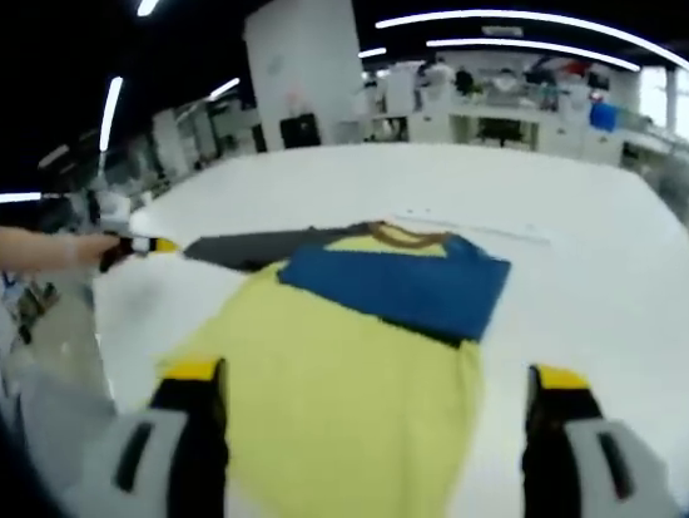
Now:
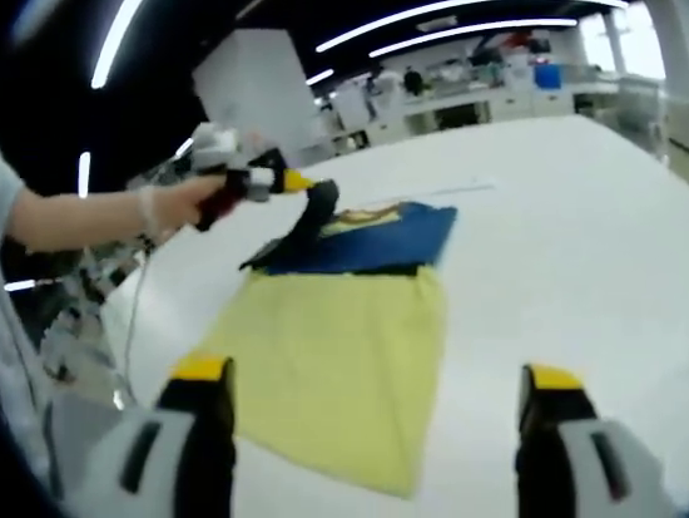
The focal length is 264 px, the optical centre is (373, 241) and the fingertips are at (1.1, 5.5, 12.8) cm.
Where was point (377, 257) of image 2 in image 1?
[414, 309]
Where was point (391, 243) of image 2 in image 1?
[432, 295]
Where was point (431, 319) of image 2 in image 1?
[465, 412]
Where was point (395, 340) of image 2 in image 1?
[421, 422]
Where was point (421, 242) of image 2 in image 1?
[468, 307]
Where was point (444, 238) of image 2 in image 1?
[493, 306]
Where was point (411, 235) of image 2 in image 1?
[457, 290]
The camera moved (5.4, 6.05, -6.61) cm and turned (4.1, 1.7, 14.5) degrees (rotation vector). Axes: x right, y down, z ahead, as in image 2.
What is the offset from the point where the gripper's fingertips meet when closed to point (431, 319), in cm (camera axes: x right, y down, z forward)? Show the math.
Same point in image 1: (465, 412)
Lens distortion: too large to triangulate
Estimated depth ≈ 24.8 cm
Right of the camera ≈ 5.7 cm
Down from the camera ≈ 7.7 cm
From the fingertips = (right, down, depth) − fingertips = (5.7, 7.7, 24.8) − (1.1, 5.5, 12.8) = (4.6, 2.2, 12.0) cm
Between the fingers? no
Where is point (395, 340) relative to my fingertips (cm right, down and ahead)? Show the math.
Same point in image 1: (421, 422)
Lens distortion: too large to triangulate
Estimated depth ≈ 24.1 cm
Right of the camera ≈ 2.1 cm
Down from the camera ≈ 9.5 cm
From the fingertips = (right, down, depth) − fingertips = (2.1, 9.5, 24.1) − (1.1, 5.5, 12.8) = (1.0, 4.0, 11.3) cm
Between the fingers? no
